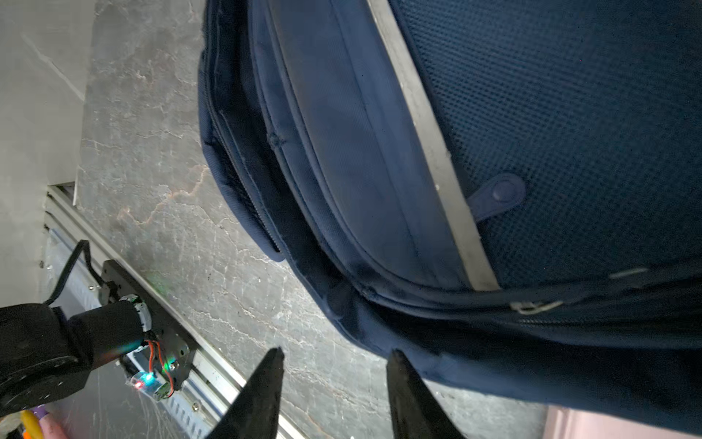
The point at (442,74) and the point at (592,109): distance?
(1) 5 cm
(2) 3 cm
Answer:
1
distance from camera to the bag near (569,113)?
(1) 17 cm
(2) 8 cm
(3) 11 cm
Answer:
2
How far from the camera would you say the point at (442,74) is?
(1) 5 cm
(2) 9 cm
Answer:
2
